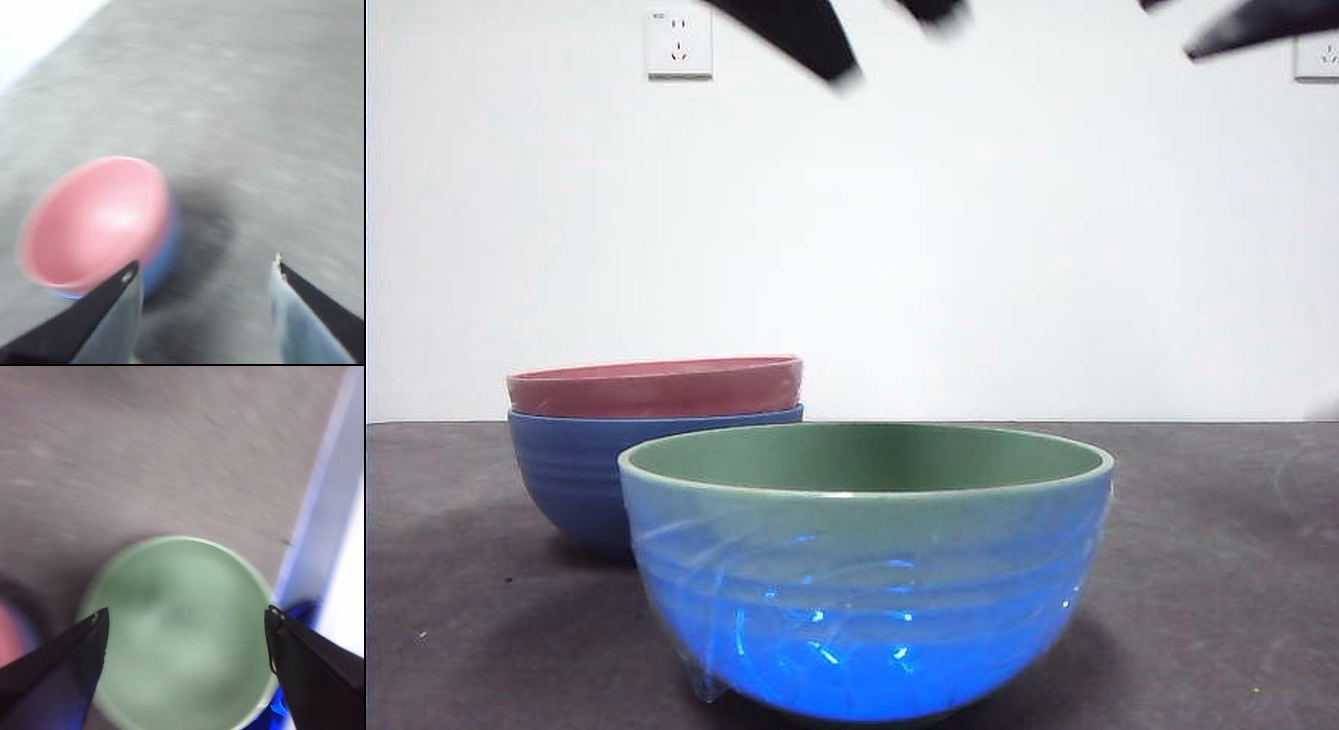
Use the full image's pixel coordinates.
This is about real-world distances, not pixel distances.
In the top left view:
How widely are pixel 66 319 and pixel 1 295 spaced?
1.529ft

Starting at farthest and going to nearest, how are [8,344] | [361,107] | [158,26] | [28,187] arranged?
[158,26], [28,187], [361,107], [8,344]

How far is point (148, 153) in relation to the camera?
583mm

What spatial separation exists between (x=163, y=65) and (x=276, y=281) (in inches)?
25.42

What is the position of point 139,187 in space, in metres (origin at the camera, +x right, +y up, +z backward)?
(-0.044, -0.006, -0.448)

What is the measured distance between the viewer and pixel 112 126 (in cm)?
65.8

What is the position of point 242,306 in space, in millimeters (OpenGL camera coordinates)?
(56, -116, -389)

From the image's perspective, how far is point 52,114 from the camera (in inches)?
29.12

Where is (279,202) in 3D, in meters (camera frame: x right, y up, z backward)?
(0.105, -0.022, -0.452)

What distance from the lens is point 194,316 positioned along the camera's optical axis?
401 millimetres

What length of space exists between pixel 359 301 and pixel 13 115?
662 mm

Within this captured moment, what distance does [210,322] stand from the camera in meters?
0.391

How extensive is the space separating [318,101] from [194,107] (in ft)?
0.576

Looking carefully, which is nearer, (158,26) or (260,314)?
(260,314)

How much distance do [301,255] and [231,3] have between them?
548 mm

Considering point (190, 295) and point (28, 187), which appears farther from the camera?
point (28, 187)

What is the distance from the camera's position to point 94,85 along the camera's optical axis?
29.85 inches

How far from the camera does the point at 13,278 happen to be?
51.8cm

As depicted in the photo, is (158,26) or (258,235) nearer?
(258,235)

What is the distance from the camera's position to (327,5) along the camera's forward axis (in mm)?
664

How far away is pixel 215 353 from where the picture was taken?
371mm

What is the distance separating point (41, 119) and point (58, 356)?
2.333ft

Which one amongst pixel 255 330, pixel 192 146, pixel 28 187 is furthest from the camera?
pixel 28 187
